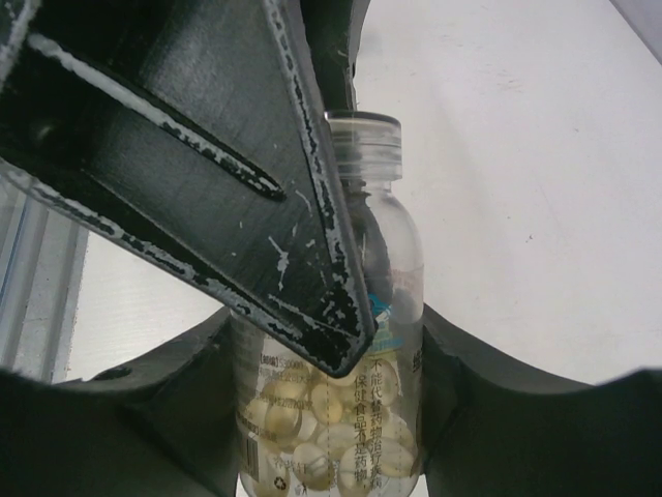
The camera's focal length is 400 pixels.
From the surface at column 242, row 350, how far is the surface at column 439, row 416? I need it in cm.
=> About 5.0 centimetres.
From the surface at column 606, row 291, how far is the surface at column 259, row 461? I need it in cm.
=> About 38.3 centimetres.
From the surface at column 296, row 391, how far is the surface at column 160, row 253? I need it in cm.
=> About 4.2 centimetres.
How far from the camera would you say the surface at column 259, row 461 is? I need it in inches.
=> About 3.7 inches.
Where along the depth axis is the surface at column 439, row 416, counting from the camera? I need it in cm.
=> About 9.3 centimetres.
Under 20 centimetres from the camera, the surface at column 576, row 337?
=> No.
